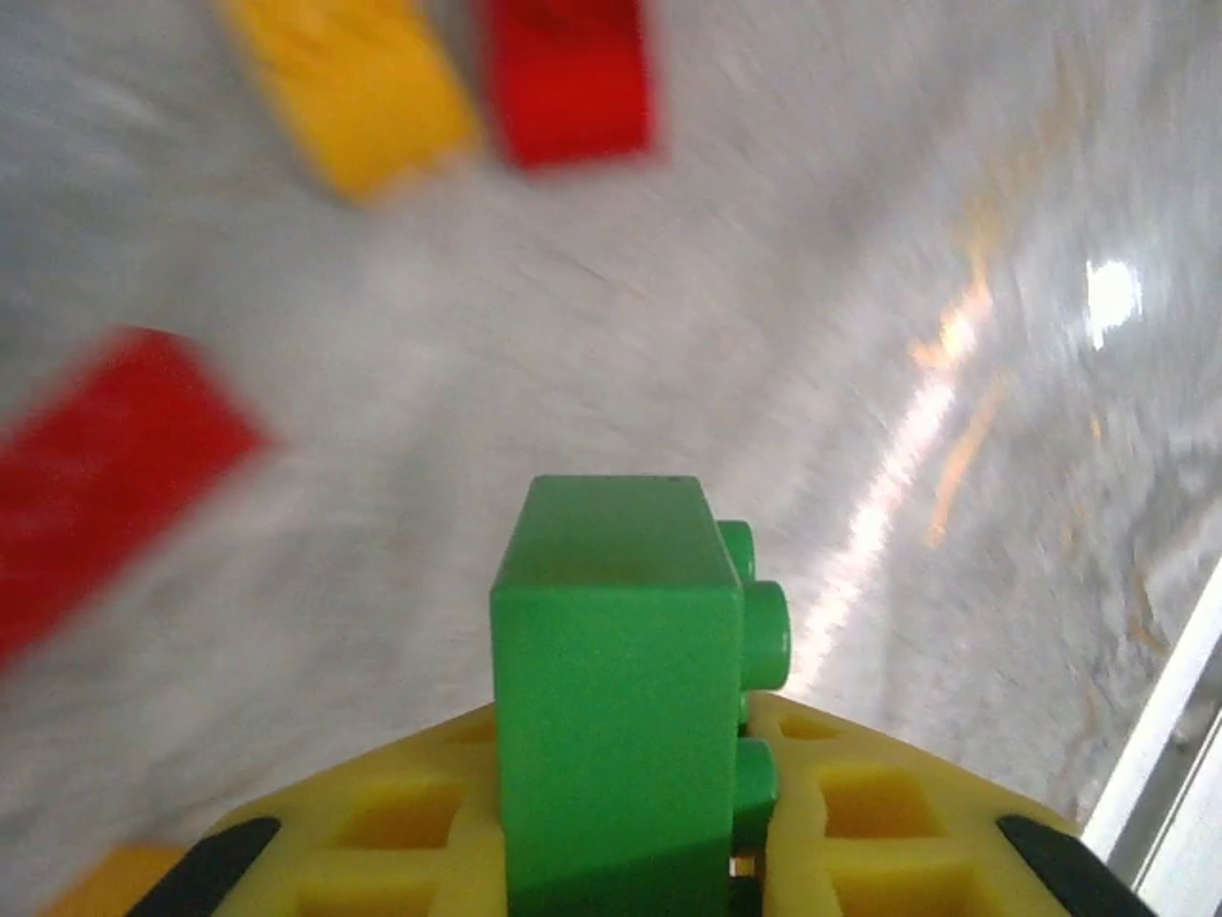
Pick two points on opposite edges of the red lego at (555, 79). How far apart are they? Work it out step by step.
Physical size ≈ 3.1 cm
Opposite edges: (488, 85), (648, 71)
Apparent size = sqrt((648 - 488)^2 + (85 - 71)^2) = 161 px
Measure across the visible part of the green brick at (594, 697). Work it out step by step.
Physical size ≈ 1.8 cm
Opposite edges: (497, 697), (739, 697)
Apparent size = 739 - 497 = 242 px
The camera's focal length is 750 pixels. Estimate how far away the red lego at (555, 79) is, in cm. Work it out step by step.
Depth = focal length * physical size / apparent size = 750 * 3.1 / 161 = 14.4 cm
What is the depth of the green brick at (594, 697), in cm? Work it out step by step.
Depth = focal length * physical size / apparent size = 750 * 1.8 / 242 = 5.6 cm
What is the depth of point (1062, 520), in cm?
17.0
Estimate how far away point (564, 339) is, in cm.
16.5
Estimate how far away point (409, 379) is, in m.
0.164
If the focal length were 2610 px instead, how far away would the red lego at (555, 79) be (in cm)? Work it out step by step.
Depth = focal length * physical size / apparent size = 2610 * 3.1 / 161 = 50.3 cm
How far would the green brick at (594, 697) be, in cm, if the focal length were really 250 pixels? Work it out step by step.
Depth = focal length * physical size / apparent size = 250 * 1.8 / 242 = 1.9 cm
